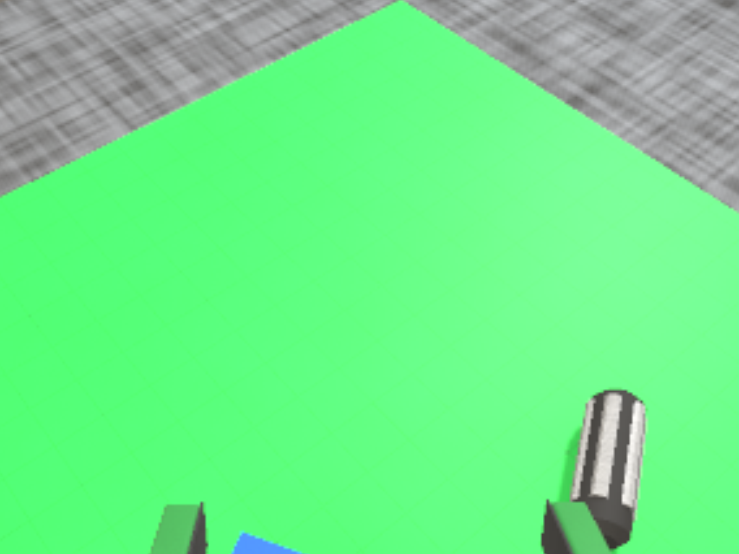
* **the screwdriver @ x=615, y=511 range from camera (cm):** 21
* **nearer the camera, the point at x=696, y=446 or the point at x=232, y=131:** point at x=696, y=446
* **range to the point at x=396, y=198 (cm):** 32
* **range to the point at x=227, y=438 (cm):** 24
